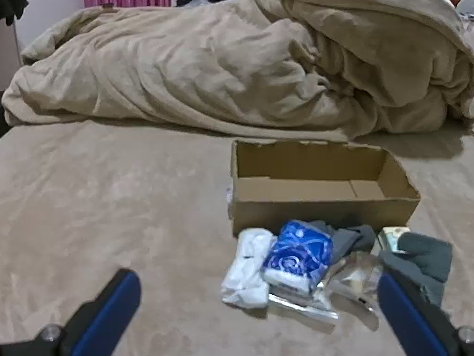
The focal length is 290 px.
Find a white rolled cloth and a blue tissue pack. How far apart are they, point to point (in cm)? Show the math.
White rolled cloth: pixel (248, 274), depth ≈ 29.1 cm
Blue tissue pack: pixel (299, 258), depth ≈ 28.7 cm
Gap across the image ≈ 5.6 cm
Depth gap = 29.1 − 28.7 = 0.4 cm
Total distance = √(gap across the image² + depth gap²) = √(5.6² + 0.4²) = 5.6 cm
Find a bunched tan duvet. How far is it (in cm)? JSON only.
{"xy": [259, 64], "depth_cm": 47.8}
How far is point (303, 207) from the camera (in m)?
0.328
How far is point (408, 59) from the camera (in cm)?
41.6
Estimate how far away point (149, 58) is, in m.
0.515
